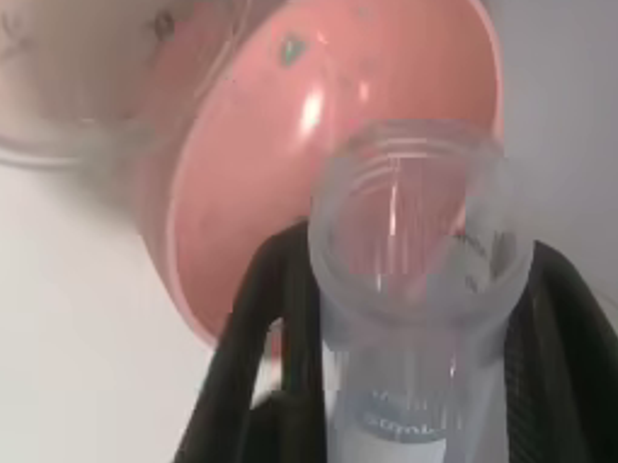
How much is the distance from the spot at (x=558, y=18) to the spot at (x=236, y=49), in centimeters? No need to be exact.
Answer:
19 cm
how far apart the spot at (x=551, y=20) and the spot at (x=132, y=170)
Answer in centimeters. No need to be exact.
Answer:
20 cm
Tell me which of the spot at (x=376, y=119) and the spot at (x=236, y=49) is more distant from the lens.
Answer:
the spot at (x=376, y=119)
Please report the distance between the lens and the spot at (x=558, y=18). Answer in centimeters. No need to be exact.
Answer:
35 cm
How far off is the spot at (x=132, y=170) from whoever took this picture, in centimeters? No need to be exact.
Answer:
30 cm
Tell me the distance from the viewpoint to the spot at (x=229, y=199). Answer in centimeters. No need to be exact.
Answer:
33 cm
What's the depth of the spot at (x=551, y=20) in this frame, in centimeters? No need to be exact.
Answer:
36 cm
